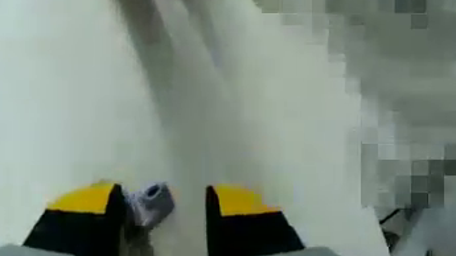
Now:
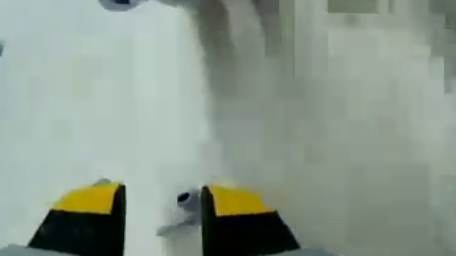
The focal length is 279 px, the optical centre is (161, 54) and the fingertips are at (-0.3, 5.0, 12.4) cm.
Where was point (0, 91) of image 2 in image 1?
out of view
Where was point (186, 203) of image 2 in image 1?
[149, 201]
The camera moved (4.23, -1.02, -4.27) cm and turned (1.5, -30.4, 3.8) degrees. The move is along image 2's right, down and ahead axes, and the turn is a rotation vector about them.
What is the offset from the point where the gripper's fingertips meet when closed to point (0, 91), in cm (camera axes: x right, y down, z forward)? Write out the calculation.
In image 1: out of view, so can't triangulate
Estimated depth: about 26.0 cm
Right of the camera: about -17.1 cm
Down from the camera: about 3.9 cm
Offset = (right, down, depth) - fingertips = (-17.1, 3.9, 26.0) - (-0.3, 5.0, 12.4) = (-16.8, -1.1, 13.6) cm
Between the fingers? no
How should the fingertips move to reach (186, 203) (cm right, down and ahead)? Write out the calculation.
In image 1: (149, 201)
Lens distortion: significant, but it mostly cancels in the depth
Corrected for the turn = (149, 201) rotated by (-1.5, 30.4, -3.8) degrees = (323, 228)
Disparity in x = 323 - 186 = 137 px
Pixels from centre = 323 - 161 = 162 px
Depth = (focal length * move right - pixels from centre * move ahead) / disparity = (279 * 4.23 - 162 * (-4.27)) / 137 = (1180.17 - (-691.74)) / 137 = 1871.91 / 137 = 13.7 cm
Right of the camera: about 1.3 cm
Down from the camera: about 8.2 cm
Offset = (right, down, depth) - fingertips = (1.3, 8.2, 13.7) - (-0.3, 5.0, 12.4) = (1.6, 3.2, 1.3) cm
Between the fingers? no
